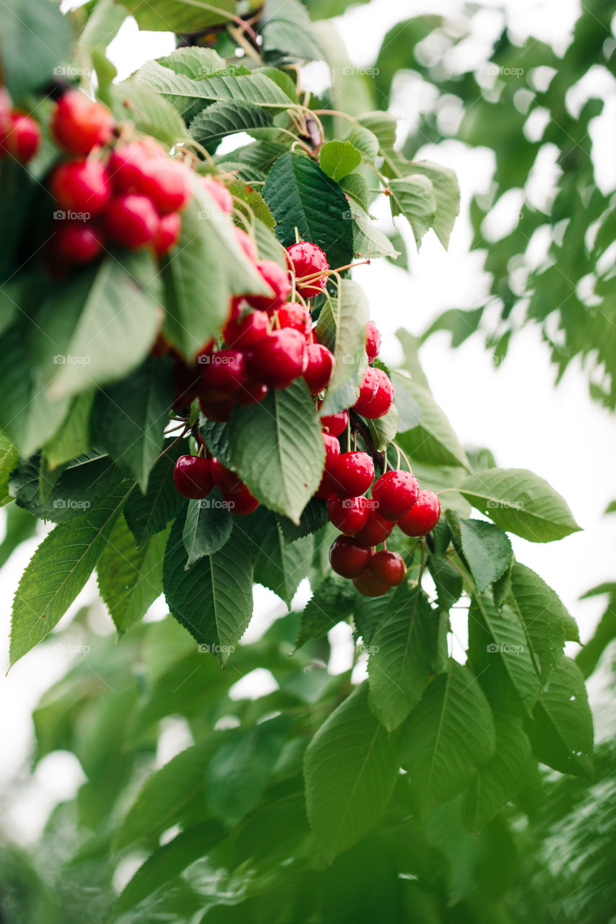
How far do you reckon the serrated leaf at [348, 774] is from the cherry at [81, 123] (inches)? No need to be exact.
About 14 in, straight-line.

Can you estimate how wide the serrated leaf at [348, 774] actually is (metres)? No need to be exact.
Just about 0.05 m.

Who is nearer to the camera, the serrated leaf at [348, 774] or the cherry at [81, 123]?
It's the cherry.

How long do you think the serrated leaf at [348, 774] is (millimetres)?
About 97 mm.

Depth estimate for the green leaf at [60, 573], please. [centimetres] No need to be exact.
About 51 cm from the camera.

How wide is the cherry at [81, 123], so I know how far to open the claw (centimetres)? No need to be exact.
Probably around 2 cm.

